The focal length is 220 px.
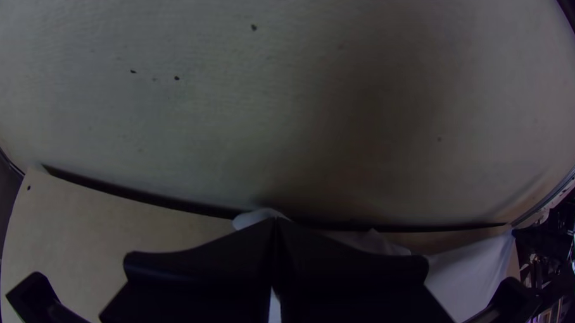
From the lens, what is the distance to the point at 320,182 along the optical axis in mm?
193

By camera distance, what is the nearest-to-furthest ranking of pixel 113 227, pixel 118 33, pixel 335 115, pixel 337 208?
pixel 118 33
pixel 335 115
pixel 113 227
pixel 337 208

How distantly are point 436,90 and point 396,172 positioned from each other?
0.090m

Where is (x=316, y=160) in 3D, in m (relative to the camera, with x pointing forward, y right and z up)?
(0.170, 0.023, 0.001)

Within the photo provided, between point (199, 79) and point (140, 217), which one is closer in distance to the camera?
point (199, 79)

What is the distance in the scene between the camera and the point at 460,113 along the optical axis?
0.416 feet

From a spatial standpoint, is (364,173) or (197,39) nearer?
(197,39)

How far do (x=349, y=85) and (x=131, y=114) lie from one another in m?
0.145

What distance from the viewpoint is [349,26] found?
8.9cm

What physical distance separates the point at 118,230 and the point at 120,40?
17.2cm

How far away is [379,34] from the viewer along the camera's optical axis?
0.091 m

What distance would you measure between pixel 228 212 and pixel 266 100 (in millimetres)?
145

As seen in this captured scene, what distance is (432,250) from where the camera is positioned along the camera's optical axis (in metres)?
0.275

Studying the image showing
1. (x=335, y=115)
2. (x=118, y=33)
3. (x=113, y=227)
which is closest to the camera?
(x=118, y=33)

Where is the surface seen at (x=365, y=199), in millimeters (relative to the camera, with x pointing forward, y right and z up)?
(221, 83, -40)

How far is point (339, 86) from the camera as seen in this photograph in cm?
11.8

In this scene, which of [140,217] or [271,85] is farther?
[140,217]

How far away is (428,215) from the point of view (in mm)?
270

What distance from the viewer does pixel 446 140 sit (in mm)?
150

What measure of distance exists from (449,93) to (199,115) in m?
0.170

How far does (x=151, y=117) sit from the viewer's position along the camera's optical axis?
0.416ft

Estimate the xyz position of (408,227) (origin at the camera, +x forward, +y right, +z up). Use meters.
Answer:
(0.291, 0.187, -0.100)

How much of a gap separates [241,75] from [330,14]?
5.7 centimetres
